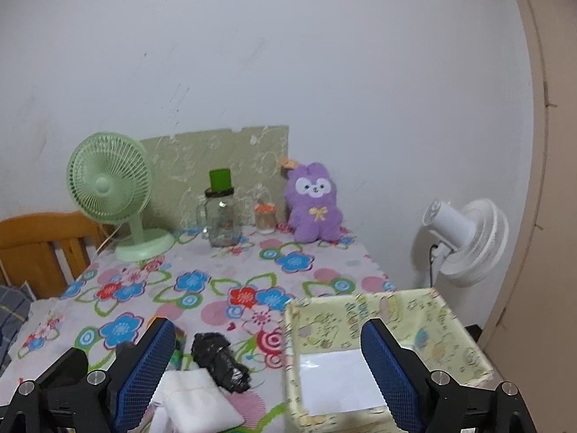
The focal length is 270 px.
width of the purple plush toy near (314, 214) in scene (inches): 5
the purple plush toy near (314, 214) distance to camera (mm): 646
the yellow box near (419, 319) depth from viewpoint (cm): 31
